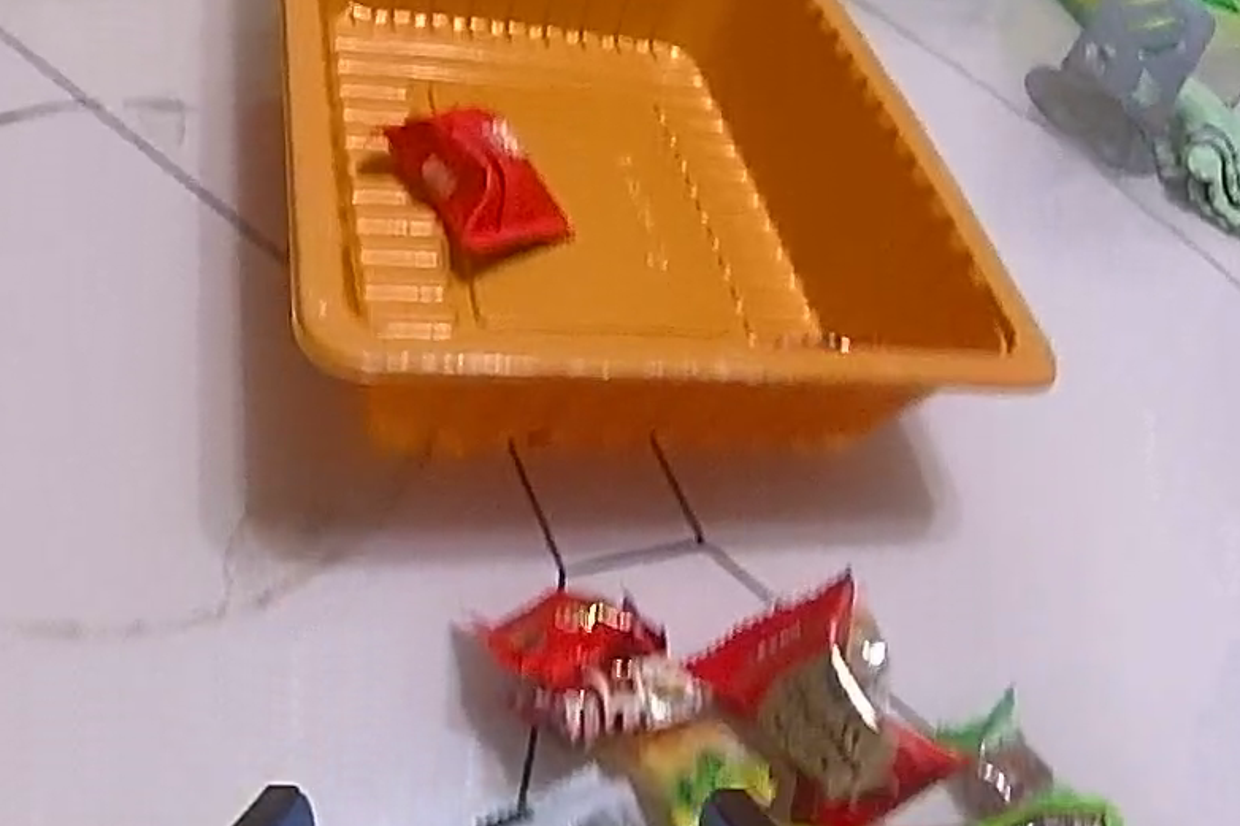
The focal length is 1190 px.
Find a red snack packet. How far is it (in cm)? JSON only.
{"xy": [457, 160], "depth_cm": 36.9}
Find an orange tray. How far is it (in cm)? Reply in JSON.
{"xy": [774, 268], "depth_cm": 41.2}
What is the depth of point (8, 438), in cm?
30.2
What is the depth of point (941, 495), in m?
0.372
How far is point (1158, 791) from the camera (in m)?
0.327
